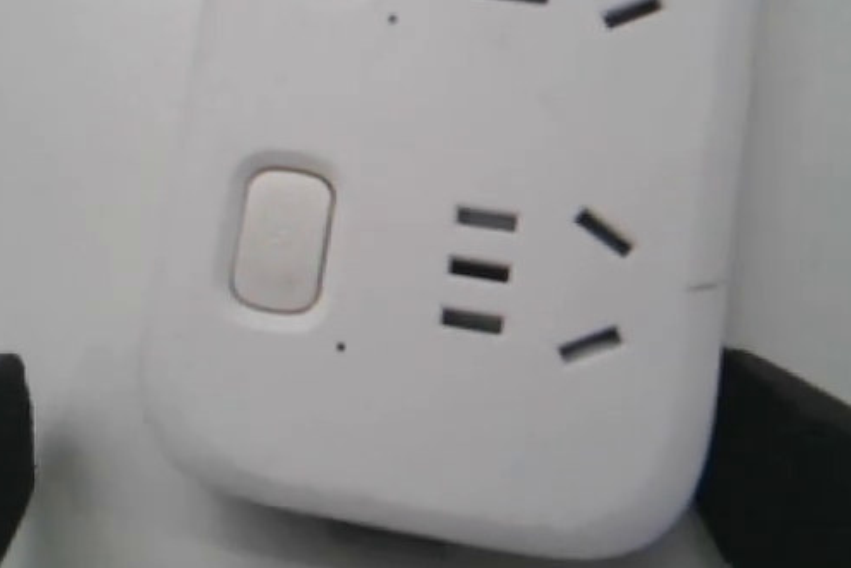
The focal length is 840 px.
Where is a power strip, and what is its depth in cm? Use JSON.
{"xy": [441, 297], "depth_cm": 9.8}
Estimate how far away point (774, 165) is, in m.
0.130
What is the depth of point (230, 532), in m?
0.127
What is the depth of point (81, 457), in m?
0.130
